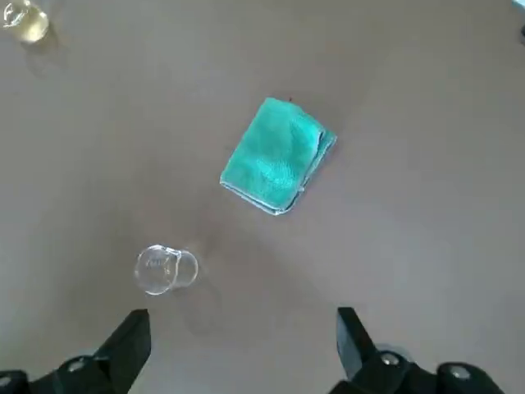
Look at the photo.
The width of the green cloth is 11.4 cm.
